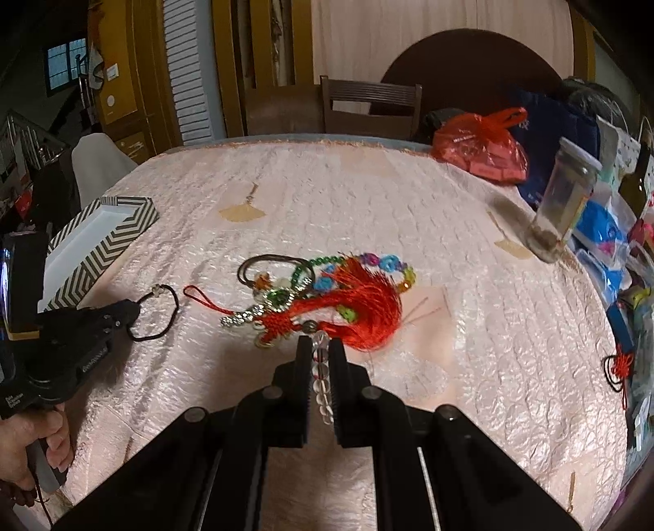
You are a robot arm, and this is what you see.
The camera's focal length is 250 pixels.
Of the two, the surface at column 335, row 215 and the surface at column 187, row 336, the one nearest the camera is the surface at column 187, row 336.
Between the surface at column 348, row 208 and the surface at column 322, row 163, the lens is nearest to the surface at column 348, row 208.
The surface at column 151, row 103 is at a depth of 80.1 centimeters.
The photo places the surface at column 188, row 214 at a depth of 33.1 centimeters.
The surface at column 464, row 335 is at a depth of 18.6 centimeters.
The surface at column 188, row 214 and the surface at column 464, row 335 sit about 38.0 centimeters from each other.
In the real scene, the surface at column 335, row 215 and the surface at column 348, row 208 are separated by 2.5 centimeters, point to point.
